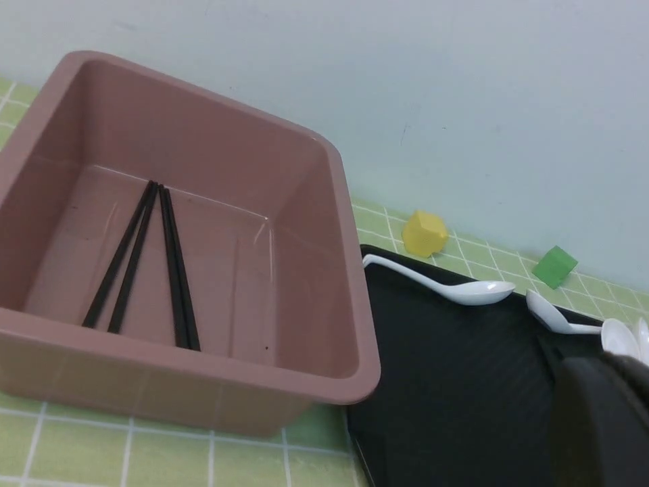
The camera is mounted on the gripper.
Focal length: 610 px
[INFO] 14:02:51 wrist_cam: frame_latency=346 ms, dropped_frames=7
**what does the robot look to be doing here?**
Probably sorting utensils between containers.

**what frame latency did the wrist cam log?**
346 ms

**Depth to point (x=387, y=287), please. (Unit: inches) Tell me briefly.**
The range from the camera to point (x=387, y=287) is 22.6 in.

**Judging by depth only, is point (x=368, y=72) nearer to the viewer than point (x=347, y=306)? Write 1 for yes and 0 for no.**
0

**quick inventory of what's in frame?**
A pinkish-brown bin holding black sticks, a black tray or mat with white spoons, a yellow block and a green block, on a green surface with a white grid.

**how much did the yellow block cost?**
Can't tell from a photo.

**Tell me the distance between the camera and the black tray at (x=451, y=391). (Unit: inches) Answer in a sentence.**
As far as I can tell, the black tray at (x=451, y=391) is 19.7 in from the camera.

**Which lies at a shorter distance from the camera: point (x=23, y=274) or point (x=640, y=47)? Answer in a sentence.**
Comparing how far point (x=23, y=274) and point (x=640, y=47) are from the camera, the nearer is point (x=23, y=274).

